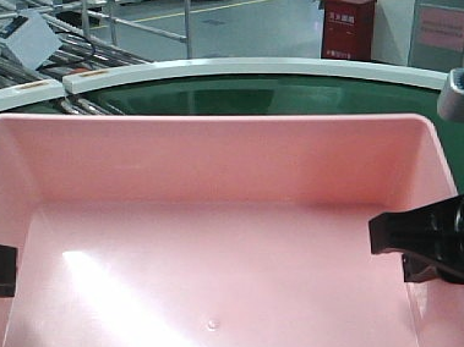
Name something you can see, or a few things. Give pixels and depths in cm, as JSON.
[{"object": "white electrical box", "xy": [26, 37], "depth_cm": 196.9}, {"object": "grey water dispenser", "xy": [463, 14], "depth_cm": 331.4}]
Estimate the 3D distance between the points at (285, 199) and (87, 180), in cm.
16.3
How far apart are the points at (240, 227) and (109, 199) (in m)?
0.111
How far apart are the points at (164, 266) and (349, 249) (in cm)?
14.8
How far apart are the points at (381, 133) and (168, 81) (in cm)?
135.3
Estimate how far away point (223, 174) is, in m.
0.484
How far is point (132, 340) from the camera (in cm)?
43.5
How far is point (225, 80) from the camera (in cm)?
174.9
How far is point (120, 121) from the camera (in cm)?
43.1
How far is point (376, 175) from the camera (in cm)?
49.0
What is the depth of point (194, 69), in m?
1.744
